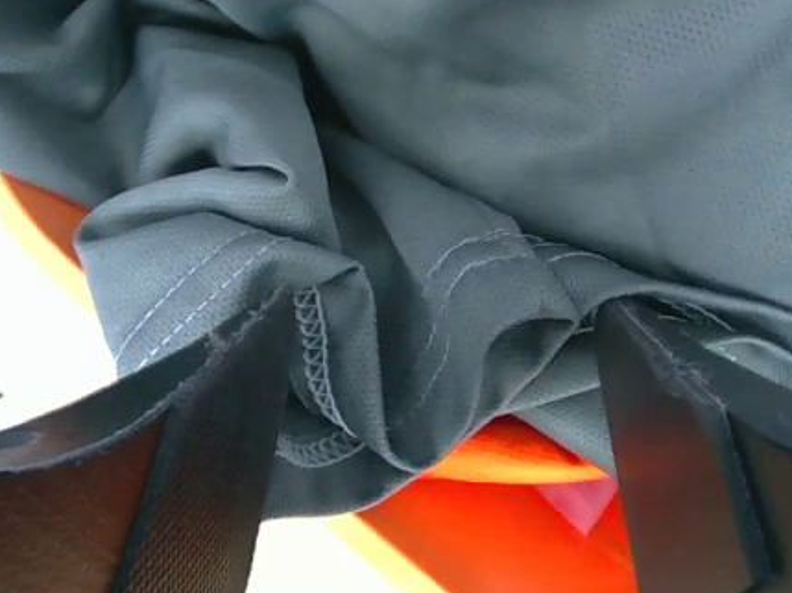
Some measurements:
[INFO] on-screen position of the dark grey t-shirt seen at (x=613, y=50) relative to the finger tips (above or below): Above.
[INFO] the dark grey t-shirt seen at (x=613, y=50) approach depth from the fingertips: 28 mm.
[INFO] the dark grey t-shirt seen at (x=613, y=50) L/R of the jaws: Right.
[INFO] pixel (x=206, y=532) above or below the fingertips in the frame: Below.
